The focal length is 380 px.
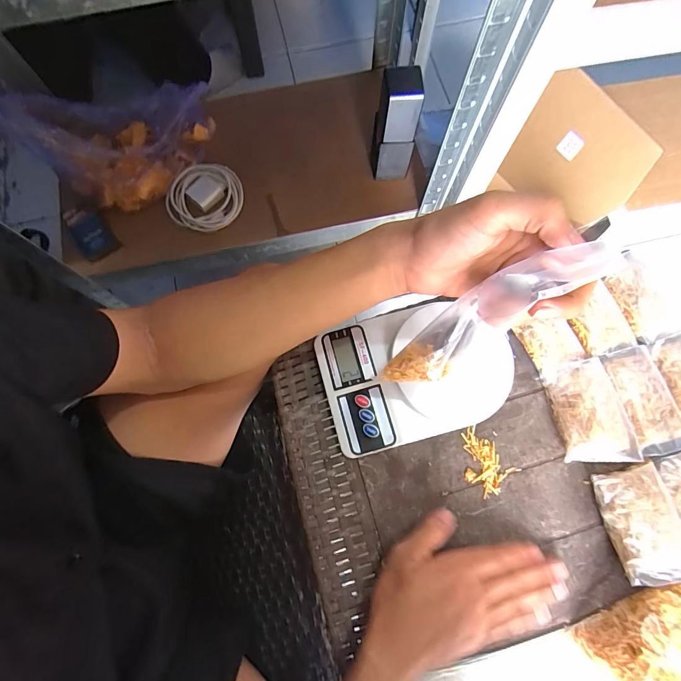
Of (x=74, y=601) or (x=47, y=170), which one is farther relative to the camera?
(x=47, y=170)

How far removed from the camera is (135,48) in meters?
1.024

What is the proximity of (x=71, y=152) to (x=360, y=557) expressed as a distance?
0.650 meters

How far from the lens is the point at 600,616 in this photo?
0.332 metres

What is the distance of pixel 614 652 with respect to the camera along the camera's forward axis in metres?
0.307

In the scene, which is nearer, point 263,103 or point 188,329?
point 188,329

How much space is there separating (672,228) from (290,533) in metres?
0.818

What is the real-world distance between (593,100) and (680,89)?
368 mm

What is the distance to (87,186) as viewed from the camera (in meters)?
0.566

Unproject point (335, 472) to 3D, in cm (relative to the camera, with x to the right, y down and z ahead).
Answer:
(-0.5, 13.1, 37.2)

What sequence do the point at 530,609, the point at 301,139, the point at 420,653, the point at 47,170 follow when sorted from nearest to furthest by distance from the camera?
1. the point at 420,653
2. the point at 530,609
3. the point at 301,139
4. the point at 47,170

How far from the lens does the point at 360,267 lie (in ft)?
0.895

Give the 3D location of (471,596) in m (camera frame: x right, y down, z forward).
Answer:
(0.108, 0.211, 0.311)

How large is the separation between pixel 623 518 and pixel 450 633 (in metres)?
0.185

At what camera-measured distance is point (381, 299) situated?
11.34 inches

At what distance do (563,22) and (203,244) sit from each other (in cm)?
51.5

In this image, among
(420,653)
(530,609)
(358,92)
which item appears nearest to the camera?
(420,653)

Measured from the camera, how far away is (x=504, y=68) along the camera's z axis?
0.389 metres

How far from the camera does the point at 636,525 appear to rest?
33.1cm

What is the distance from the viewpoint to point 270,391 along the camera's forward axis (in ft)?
1.749

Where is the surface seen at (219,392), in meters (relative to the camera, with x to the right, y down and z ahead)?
(-0.119, 0.052, 0.370)

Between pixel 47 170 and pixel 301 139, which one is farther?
pixel 47 170

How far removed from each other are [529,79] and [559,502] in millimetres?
414
